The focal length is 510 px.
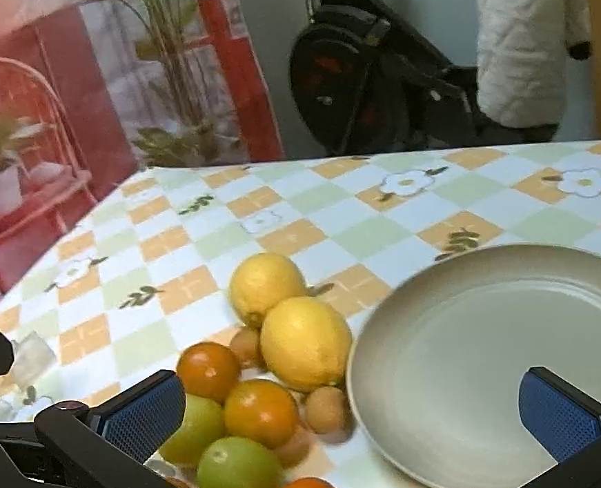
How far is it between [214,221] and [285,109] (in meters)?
1.194

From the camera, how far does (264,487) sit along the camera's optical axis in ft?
0.789

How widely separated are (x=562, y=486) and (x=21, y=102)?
1109mm

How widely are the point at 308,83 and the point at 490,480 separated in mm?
1425

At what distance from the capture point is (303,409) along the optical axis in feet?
1.017

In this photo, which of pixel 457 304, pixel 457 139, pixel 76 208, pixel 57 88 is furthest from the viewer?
pixel 457 139

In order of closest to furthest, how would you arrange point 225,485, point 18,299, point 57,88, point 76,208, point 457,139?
1. point 225,485
2. point 18,299
3. point 57,88
4. point 76,208
5. point 457,139

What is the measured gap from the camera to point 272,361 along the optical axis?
1.018ft

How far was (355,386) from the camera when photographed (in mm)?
284

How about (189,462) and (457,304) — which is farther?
(457,304)

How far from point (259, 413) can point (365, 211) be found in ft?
0.859

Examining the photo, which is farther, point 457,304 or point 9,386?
point 9,386

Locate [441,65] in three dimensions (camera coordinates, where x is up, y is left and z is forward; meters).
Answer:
(0.416, -0.321, 1.117)

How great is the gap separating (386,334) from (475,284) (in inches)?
2.93

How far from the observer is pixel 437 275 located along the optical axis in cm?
34.5

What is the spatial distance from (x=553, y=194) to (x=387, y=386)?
0.824 feet

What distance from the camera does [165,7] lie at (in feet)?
3.474

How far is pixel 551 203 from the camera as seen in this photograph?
0.411m

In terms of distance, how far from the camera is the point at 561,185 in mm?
429

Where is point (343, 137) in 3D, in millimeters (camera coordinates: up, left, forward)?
(317, -124, 1513)

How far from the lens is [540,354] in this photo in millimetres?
280

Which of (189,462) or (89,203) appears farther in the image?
(89,203)

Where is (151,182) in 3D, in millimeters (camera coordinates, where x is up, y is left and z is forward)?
(90, 220, 734)
